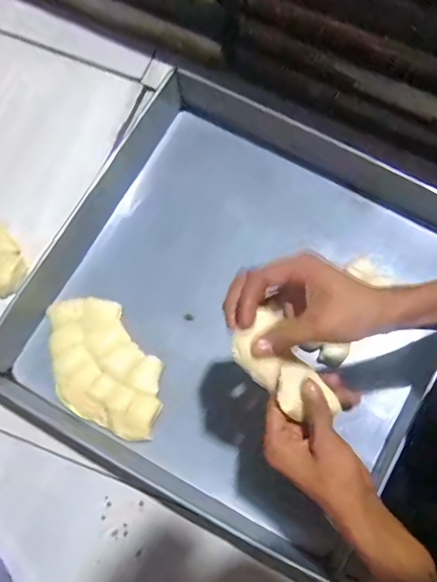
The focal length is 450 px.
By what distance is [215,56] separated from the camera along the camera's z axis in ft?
2.179

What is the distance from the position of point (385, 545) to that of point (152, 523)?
0.974 ft

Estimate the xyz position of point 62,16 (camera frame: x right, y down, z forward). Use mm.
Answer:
(-217, -392, 741)

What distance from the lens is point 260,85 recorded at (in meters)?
0.672

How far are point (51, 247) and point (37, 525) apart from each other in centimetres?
34.0

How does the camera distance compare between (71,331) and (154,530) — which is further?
(71,331)

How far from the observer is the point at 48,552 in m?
0.522

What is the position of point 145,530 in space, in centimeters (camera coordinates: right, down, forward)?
(-8.2, 28.4, 51.5)

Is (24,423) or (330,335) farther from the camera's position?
(24,423)

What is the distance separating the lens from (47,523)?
53.1 cm

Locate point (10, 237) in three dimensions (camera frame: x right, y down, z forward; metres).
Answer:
(-0.260, -0.062, 0.635)

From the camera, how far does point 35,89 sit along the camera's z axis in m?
0.718

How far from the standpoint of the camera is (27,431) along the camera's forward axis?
1.869 ft

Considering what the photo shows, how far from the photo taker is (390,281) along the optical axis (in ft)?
1.771

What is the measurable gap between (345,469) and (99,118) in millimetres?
595

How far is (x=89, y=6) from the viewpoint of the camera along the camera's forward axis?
0.701m

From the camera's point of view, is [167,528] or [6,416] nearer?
[167,528]

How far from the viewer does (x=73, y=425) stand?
56.5 centimetres

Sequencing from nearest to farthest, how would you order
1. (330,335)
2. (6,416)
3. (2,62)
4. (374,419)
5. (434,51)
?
(330,335) < (434,51) < (374,419) < (6,416) < (2,62)

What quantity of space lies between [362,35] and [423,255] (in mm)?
266

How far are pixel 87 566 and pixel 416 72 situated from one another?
68.0 centimetres

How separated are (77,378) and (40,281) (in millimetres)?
137

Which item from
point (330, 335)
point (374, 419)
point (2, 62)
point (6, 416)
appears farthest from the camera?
point (2, 62)
